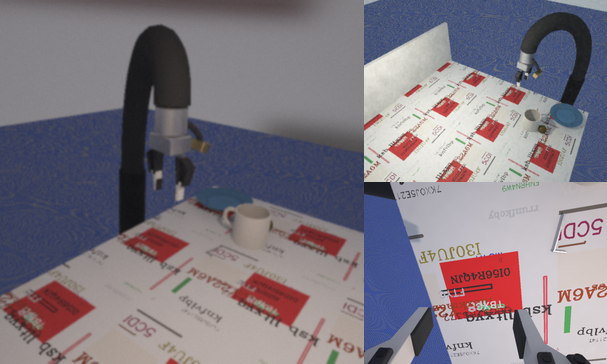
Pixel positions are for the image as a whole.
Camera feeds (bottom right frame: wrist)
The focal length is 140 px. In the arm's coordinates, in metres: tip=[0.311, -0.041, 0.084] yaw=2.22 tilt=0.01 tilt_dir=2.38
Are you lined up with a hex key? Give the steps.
Hex key: at (558, 236)
Going straight down, the gripper lands at: (480, 268)
Gap right in the image ≈ 0.104 m
Gap up in the image ≈ 0.049 m
Image right, in the arm's axes = (cos(yaw), sin(yaw)) = (cos(2.22), sin(2.22)) = (-0.605, 0.797)
Image up, in the arm's axes = (-sin(yaw), cos(yaw)) = (-0.797, -0.605)
Move = gap right · image right + gap up · image up = 0.104 · (-0.605, 0.797) + 0.049 · (-0.797, -0.605) = (-0.102, 0.053) m
Goal = tip + move = (0.311, -0.041) + (-0.102, 0.053) = (0.209, 0.012) m
Length of the move = √((-0.102)² + 0.053²) = 0.115 m
Lined up (within 0.02 m)? 0.115 ≥ 0.02, so no
